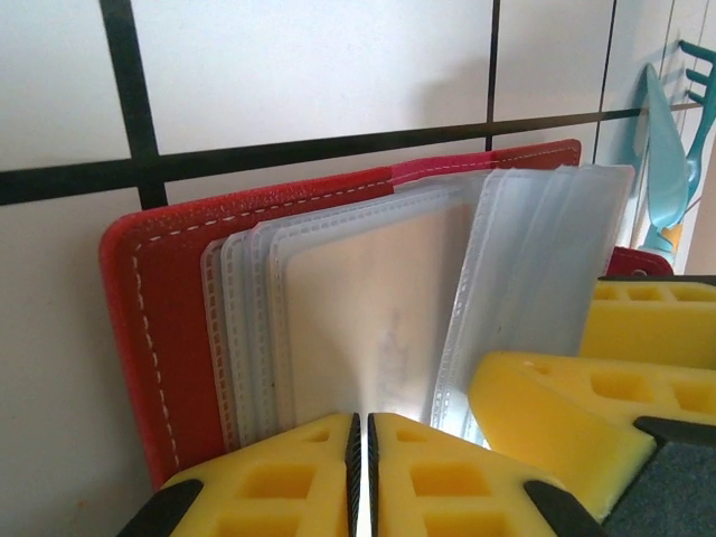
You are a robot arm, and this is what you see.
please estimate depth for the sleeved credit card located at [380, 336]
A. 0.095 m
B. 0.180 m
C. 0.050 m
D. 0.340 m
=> A
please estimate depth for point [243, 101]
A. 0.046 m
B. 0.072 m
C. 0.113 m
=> B
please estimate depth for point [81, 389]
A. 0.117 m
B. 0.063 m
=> B
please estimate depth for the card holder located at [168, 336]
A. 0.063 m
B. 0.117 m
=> A
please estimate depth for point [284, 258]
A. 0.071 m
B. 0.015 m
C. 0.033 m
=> A
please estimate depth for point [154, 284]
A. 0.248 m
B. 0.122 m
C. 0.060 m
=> C
